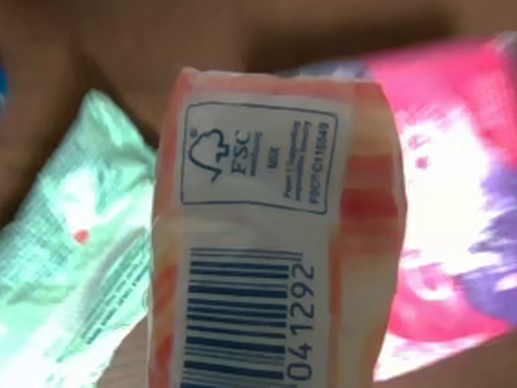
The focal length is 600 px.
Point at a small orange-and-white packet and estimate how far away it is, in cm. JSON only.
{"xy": [280, 174], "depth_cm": 6.5}
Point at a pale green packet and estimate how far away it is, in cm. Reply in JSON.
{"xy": [41, 312], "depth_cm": 21.0}
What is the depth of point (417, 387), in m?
0.306
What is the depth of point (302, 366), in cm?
6.2
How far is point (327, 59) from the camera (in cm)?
29.1
